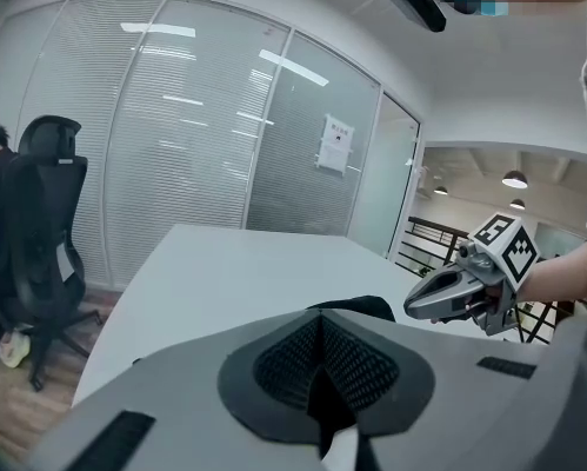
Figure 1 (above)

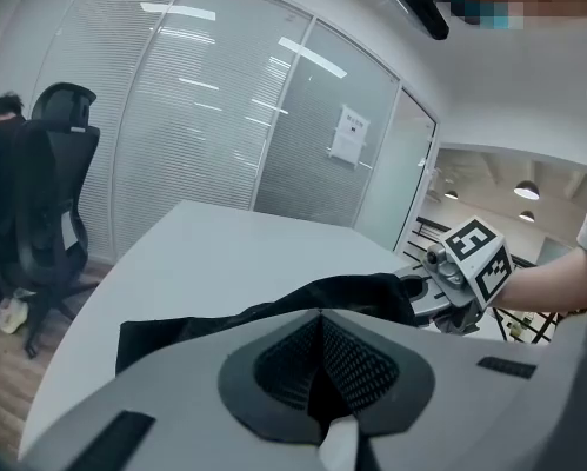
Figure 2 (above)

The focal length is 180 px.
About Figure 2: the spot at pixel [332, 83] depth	1.12 meters
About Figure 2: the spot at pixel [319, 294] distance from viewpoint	0.20 meters
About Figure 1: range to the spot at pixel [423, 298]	0.19 meters
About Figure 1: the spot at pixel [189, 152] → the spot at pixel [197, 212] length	0.42 meters
